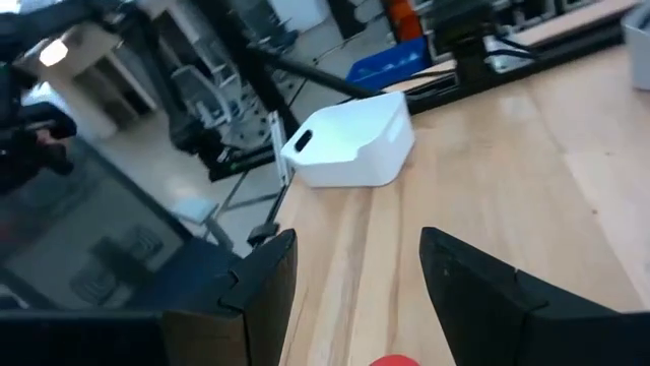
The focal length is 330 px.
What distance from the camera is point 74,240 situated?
110.7cm

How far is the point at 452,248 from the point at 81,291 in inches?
54.75

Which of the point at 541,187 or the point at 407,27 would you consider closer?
the point at 541,187

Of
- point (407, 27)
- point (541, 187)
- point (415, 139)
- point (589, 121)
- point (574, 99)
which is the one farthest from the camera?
point (407, 27)

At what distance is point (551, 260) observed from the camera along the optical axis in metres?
0.290

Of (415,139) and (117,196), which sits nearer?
(415,139)

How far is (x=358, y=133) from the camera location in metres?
0.587

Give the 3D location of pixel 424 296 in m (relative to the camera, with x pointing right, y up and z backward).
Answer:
(0.097, -0.110, -0.325)

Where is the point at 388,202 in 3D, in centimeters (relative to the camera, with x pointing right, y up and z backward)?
(8.6, -2.4, -45.7)

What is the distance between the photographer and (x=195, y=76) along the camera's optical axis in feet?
10.773

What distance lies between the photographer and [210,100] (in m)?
3.400

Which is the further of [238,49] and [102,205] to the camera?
[102,205]

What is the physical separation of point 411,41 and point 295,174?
76.45 inches

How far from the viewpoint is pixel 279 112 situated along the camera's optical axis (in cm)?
65.9

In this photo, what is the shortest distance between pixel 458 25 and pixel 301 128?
0.306m

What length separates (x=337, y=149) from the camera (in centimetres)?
60.8

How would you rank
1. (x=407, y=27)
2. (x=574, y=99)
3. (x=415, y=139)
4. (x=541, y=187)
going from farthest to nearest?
(x=407, y=27)
(x=415, y=139)
(x=574, y=99)
(x=541, y=187)

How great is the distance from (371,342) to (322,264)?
13.1cm

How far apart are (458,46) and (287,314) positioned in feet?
1.830

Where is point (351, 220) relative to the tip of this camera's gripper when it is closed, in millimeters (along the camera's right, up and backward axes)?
(26, -30, -357)

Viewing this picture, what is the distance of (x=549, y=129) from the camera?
0.412 metres

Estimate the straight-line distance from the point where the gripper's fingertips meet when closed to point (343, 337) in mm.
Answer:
262

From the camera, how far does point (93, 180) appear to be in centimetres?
113.9

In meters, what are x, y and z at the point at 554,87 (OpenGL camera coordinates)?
(0.328, 0.141, -0.470)

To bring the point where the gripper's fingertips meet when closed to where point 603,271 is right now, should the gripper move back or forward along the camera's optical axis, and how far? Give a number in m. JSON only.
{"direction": "forward", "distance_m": 0.154}

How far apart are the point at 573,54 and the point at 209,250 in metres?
1.153

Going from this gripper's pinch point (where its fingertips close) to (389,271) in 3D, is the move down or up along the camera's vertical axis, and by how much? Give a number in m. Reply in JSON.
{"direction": "down", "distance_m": 0.078}
